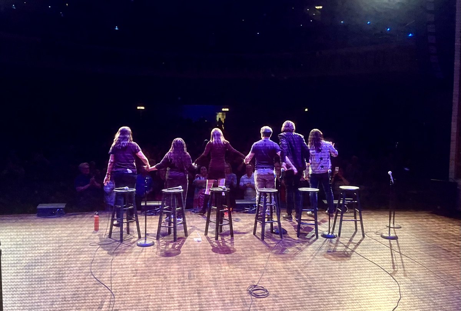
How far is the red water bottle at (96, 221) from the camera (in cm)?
502.7
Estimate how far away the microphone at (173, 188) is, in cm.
477.5
